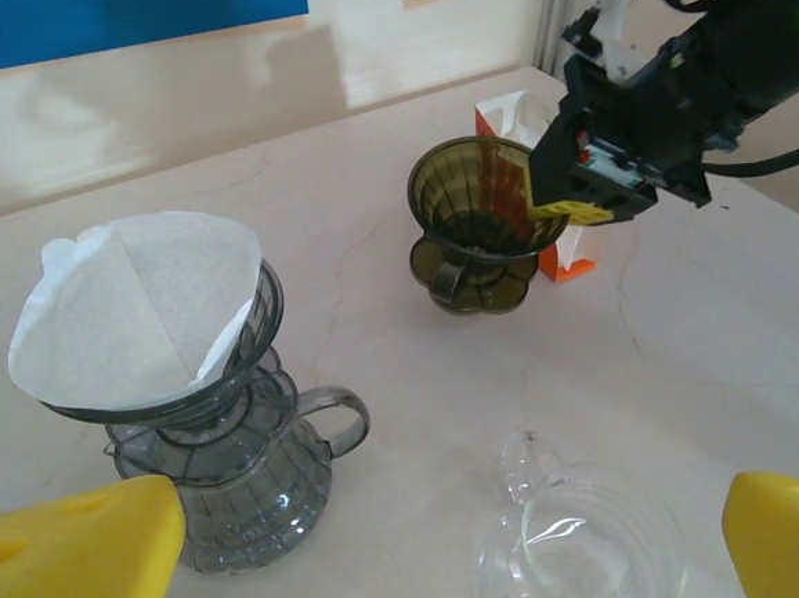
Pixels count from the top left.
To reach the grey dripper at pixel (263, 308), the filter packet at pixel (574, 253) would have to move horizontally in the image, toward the left.
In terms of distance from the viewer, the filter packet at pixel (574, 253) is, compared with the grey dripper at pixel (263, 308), farther.
